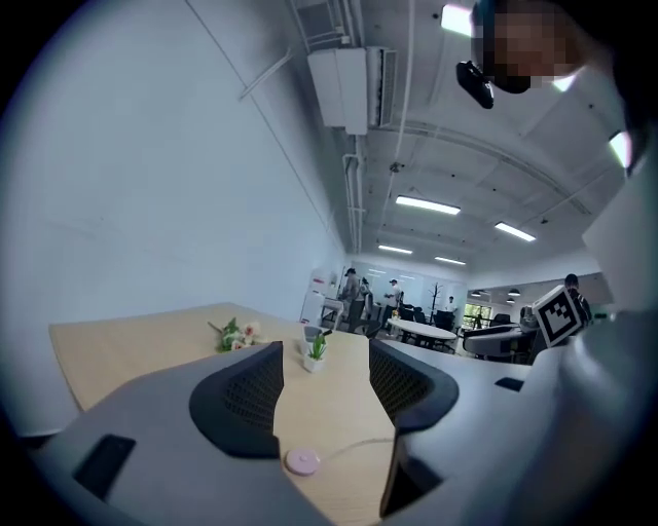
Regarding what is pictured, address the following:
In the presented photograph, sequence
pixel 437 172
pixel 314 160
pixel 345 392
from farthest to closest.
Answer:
pixel 437 172 → pixel 314 160 → pixel 345 392

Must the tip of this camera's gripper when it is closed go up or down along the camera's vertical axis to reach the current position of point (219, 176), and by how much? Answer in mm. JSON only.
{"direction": "up", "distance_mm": 599}

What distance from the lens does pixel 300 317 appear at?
268.4 centimetres

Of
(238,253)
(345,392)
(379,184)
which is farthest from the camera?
(379,184)

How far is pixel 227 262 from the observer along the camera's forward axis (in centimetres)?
99.0

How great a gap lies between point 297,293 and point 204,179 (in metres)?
1.93

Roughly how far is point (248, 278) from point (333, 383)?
3.652 ft

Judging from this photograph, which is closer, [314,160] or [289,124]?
[289,124]

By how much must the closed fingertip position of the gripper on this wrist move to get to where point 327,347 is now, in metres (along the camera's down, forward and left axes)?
(0.339, 0.578, 0.009)

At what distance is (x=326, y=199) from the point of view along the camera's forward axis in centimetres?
279.1

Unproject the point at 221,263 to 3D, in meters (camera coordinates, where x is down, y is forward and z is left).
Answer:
(-0.012, 0.940, 0.720)

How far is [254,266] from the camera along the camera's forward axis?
1294 mm

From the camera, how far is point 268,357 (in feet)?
0.26

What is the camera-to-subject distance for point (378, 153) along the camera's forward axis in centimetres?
257.8

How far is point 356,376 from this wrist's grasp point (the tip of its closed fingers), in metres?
0.50

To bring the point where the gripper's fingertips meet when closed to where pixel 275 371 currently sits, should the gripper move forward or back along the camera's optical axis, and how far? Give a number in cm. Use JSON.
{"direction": "back", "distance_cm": 2.6}

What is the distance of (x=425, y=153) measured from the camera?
7.358 feet

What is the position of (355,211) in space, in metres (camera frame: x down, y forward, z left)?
(-1.227, 3.387, -0.622)

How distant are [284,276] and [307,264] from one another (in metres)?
0.71

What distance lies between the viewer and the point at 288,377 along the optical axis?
386 millimetres

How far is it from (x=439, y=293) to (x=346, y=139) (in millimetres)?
4733

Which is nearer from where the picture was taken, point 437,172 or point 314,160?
point 314,160

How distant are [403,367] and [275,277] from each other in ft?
5.65

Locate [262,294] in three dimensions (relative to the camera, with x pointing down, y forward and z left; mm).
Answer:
(292, 1477, 649)

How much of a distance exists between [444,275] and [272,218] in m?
5.19

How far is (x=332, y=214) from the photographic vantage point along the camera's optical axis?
3.35 meters

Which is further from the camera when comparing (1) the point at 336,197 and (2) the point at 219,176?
(1) the point at 336,197
